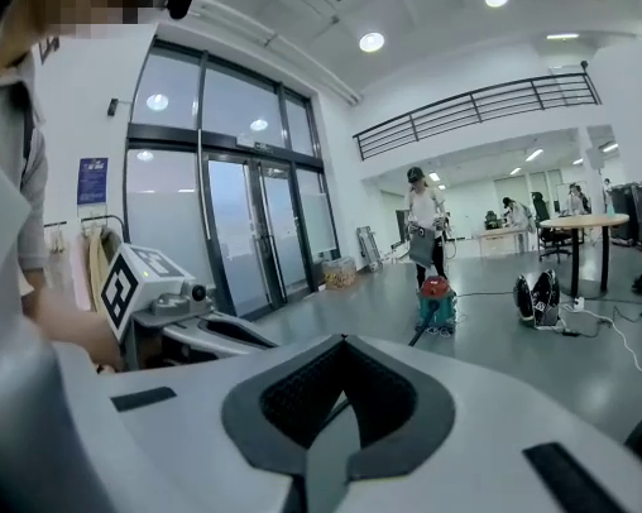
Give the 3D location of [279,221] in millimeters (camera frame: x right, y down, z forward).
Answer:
(-698, -580, 3179)

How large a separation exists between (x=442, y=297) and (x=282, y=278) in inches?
92.80

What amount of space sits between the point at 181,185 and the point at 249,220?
3.448 ft

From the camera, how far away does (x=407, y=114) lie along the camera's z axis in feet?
11.823

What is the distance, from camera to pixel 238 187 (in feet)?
8.632

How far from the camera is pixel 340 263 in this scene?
3538mm

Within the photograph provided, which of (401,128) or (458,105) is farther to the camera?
(401,128)

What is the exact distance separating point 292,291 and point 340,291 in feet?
2.784

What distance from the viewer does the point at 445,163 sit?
3.914 meters

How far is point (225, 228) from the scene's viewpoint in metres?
2.492

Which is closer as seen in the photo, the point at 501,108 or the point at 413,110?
the point at 501,108

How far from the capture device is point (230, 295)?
2495 mm

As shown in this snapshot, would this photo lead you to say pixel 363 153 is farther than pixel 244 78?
Yes

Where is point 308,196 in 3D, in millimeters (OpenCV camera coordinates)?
(-257, -1212, 3765)

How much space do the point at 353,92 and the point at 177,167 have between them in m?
4.690

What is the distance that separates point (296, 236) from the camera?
3441 mm

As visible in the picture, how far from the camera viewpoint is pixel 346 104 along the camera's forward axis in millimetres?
4534

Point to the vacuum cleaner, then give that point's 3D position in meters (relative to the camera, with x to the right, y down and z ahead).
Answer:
(436, 298), at (0.968, 0.373, 1.428)
